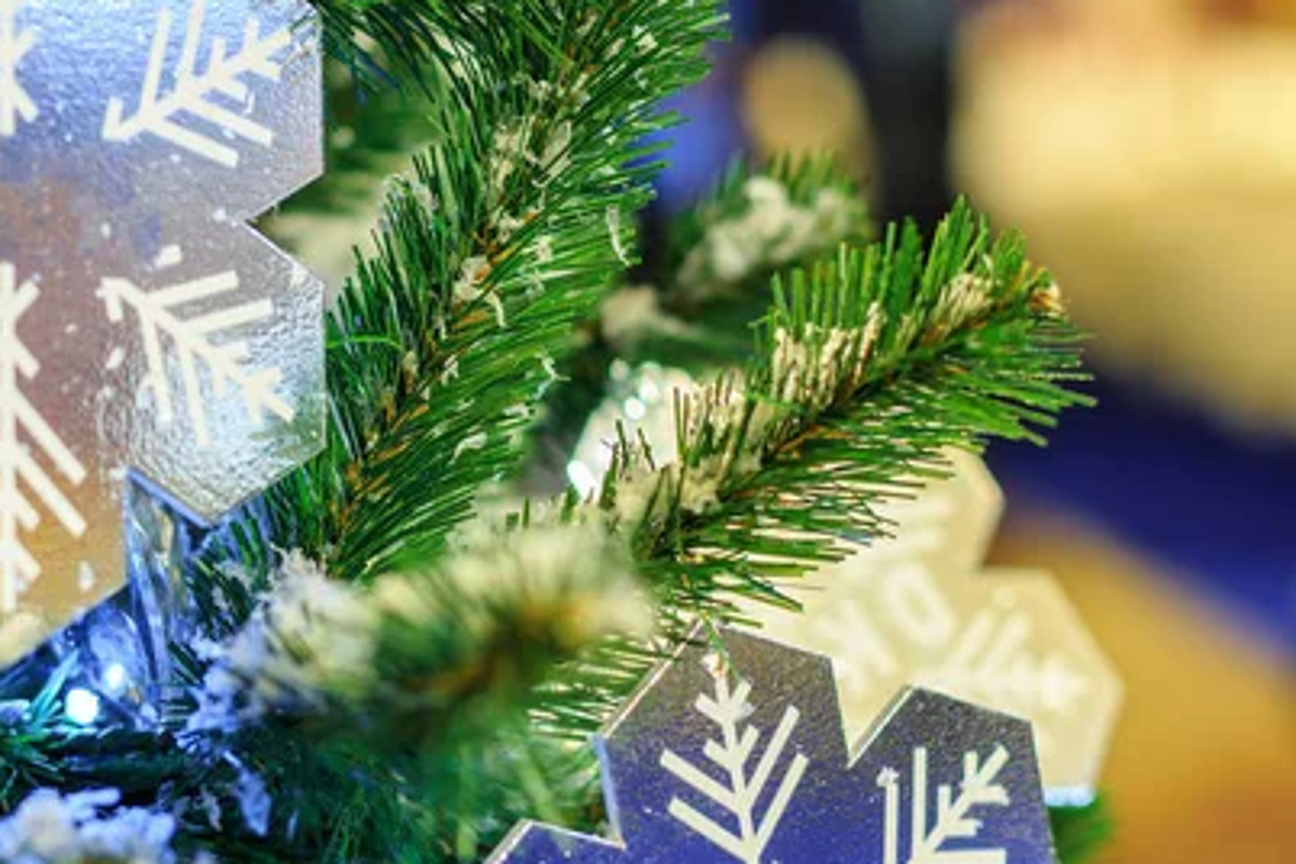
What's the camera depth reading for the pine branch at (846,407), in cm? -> 38.0 centimetres
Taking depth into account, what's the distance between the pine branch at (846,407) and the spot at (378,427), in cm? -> 6.8 centimetres
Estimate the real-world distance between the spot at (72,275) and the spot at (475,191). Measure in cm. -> 6.9 centimetres
